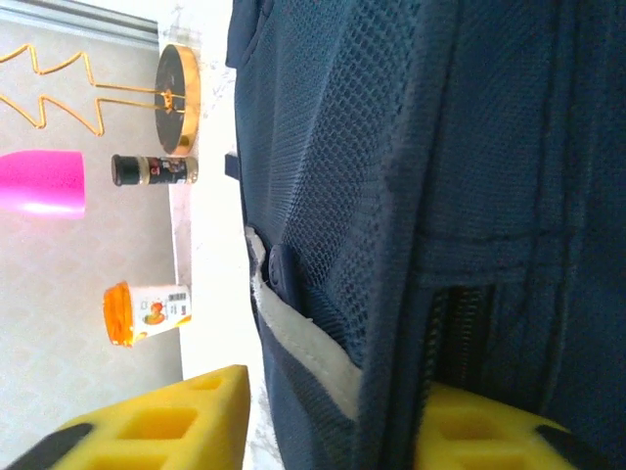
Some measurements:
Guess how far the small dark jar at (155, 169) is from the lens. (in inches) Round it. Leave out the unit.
20

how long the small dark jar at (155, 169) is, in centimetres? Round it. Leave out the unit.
11

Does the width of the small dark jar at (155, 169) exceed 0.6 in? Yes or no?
yes

